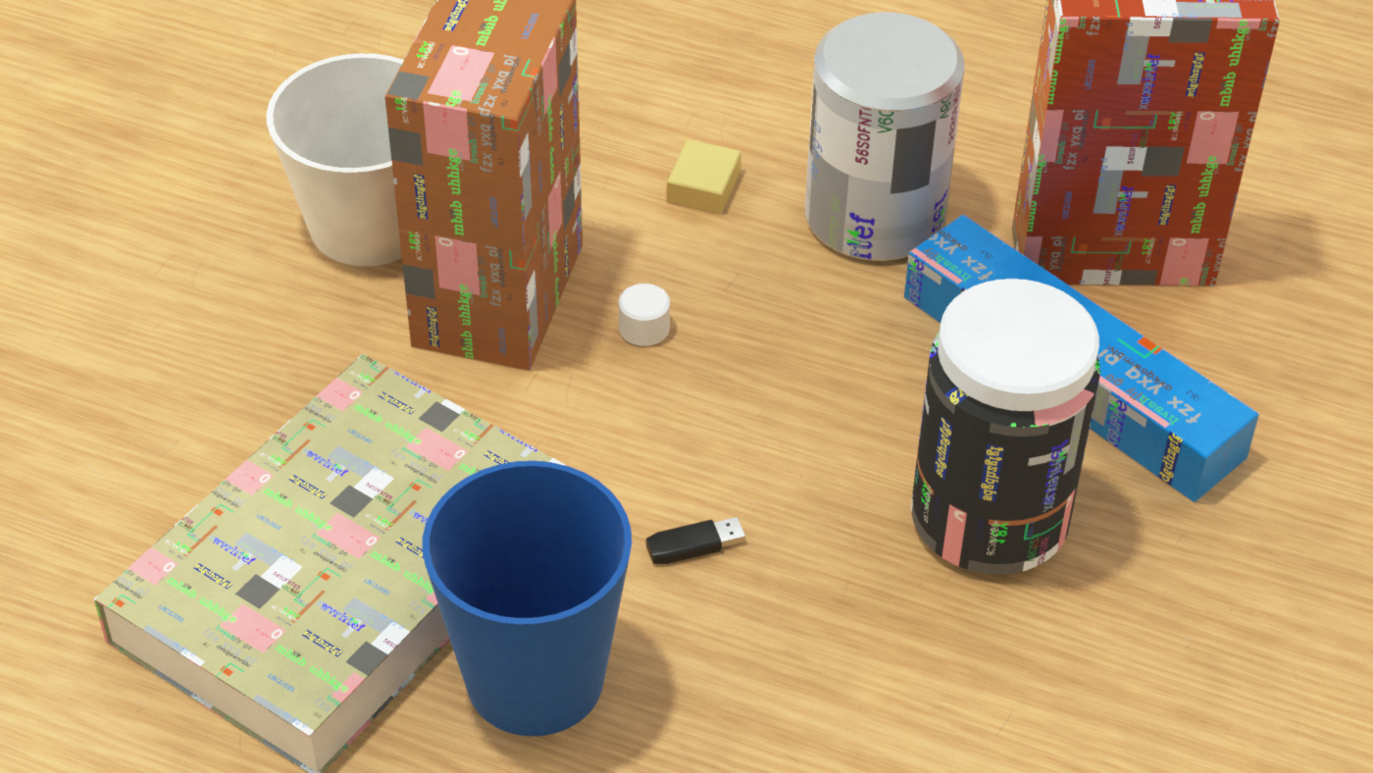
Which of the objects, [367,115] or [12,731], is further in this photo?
[367,115]

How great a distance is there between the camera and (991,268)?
120.1 cm

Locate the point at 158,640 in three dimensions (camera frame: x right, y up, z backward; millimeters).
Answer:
(-227, -109, -1043)

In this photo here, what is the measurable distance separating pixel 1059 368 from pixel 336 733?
34.5 centimetres

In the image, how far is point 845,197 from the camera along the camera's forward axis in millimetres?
1220

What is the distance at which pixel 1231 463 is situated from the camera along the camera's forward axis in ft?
3.770

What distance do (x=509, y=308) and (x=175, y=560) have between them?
20.5cm

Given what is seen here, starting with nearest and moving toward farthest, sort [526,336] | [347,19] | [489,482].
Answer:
[489,482] < [526,336] < [347,19]

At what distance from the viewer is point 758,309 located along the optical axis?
122.6cm

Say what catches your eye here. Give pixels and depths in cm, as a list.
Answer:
- box (487, 175): 110.4 cm

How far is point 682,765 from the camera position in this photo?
3.414 ft

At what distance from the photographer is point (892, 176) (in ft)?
3.943

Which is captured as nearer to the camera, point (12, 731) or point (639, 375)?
point (12, 731)

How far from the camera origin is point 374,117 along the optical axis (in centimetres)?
125.7

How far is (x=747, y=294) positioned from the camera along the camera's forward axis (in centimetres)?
123.3

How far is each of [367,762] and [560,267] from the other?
0.292 m

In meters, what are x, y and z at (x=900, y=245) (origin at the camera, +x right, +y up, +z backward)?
(0.110, 0.072, -1.239)

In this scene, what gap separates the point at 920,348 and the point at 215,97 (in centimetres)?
41.9
